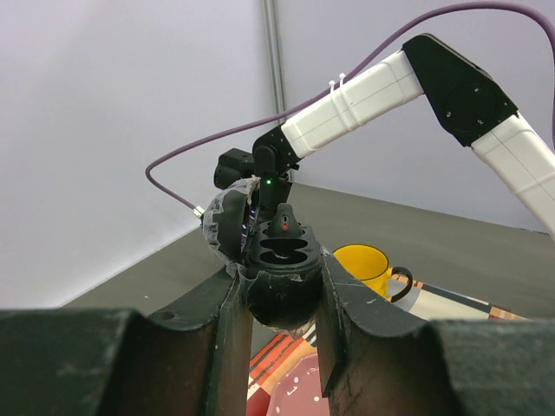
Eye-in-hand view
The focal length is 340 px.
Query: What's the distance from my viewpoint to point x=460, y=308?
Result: 49.9 cm
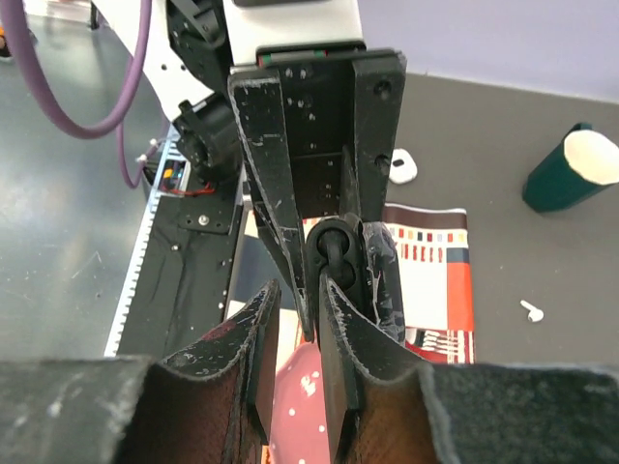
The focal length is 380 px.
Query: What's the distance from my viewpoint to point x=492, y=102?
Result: 66.3 cm
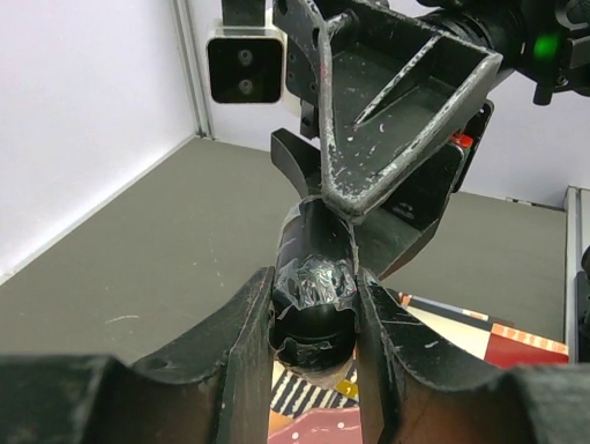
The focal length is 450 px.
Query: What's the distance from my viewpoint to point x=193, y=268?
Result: 64.0 cm
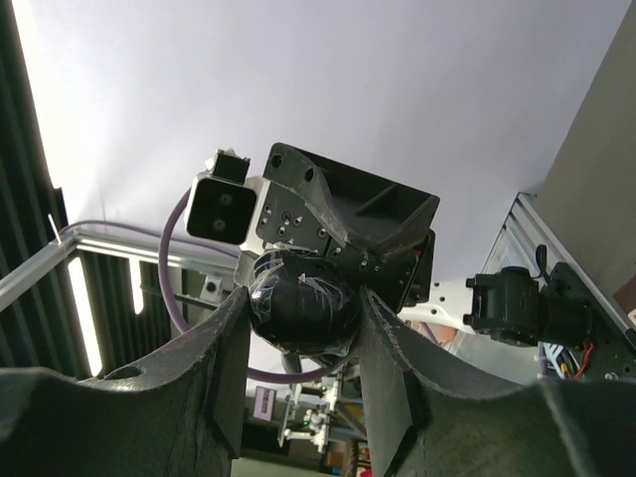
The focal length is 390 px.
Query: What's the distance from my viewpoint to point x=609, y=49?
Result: 54.9 cm
